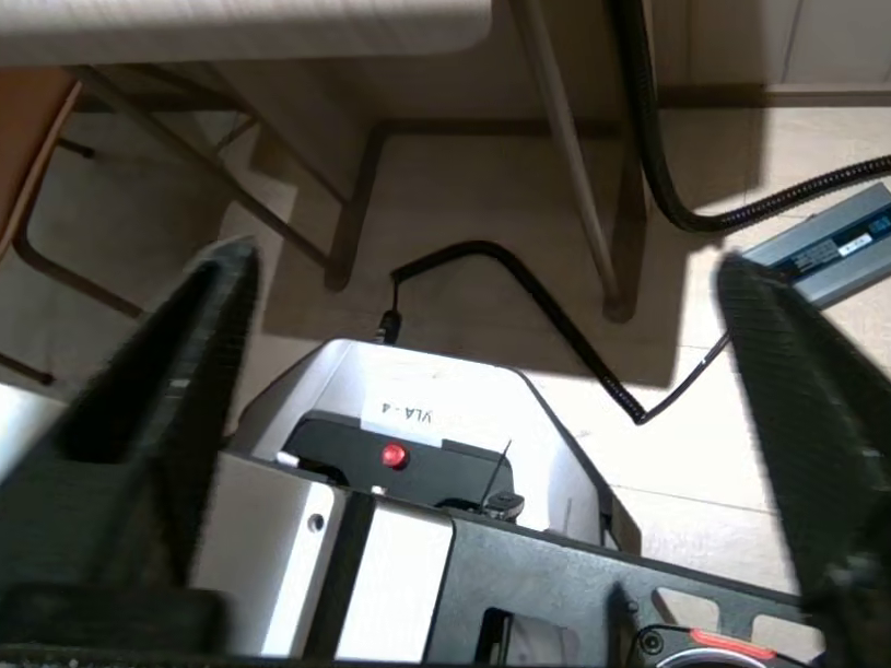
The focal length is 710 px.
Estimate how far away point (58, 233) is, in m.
1.488
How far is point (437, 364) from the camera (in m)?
0.812
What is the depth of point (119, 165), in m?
1.486
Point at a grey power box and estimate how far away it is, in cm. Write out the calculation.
Position in the image: (857, 242)
Endpoints: (819, 213), (858, 289)
Span in pixels = √((858 - 819)² + (289 - 213)²) = 85 px
Physical span ≈ 11.1 cm
Depth = focal length · physical span / span in pixels = 710 · 11.1 / 85 = 92.7 cm
